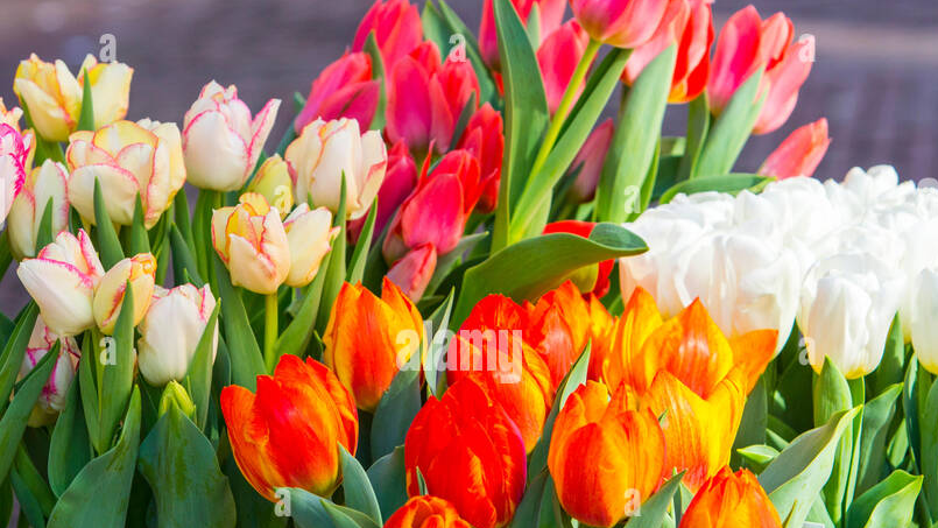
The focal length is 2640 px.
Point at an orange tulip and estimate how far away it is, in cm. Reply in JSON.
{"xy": [469, 455], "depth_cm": 109.6}
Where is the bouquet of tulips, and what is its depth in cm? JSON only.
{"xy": [891, 372], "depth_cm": 128.3}
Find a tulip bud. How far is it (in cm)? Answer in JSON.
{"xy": [731, 525], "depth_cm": 108.7}
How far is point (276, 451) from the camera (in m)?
1.139
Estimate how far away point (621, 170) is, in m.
1.371
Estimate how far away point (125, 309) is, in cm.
115.5
